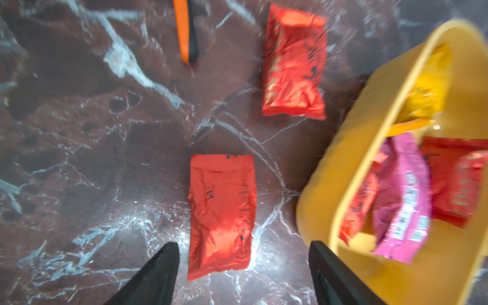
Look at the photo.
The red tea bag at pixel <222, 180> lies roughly 6 cm from the fingertips.
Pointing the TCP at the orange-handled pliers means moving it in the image up.
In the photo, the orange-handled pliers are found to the left of the gripper.
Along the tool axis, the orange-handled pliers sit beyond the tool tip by 9 cm.
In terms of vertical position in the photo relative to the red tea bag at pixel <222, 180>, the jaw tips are further down.
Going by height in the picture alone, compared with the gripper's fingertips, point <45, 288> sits lower.
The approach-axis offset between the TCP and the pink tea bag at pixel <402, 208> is 6 cm.
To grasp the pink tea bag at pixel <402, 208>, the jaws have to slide right.
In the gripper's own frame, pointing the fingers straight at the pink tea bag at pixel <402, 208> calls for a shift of 15 cm right and 3 cm down.
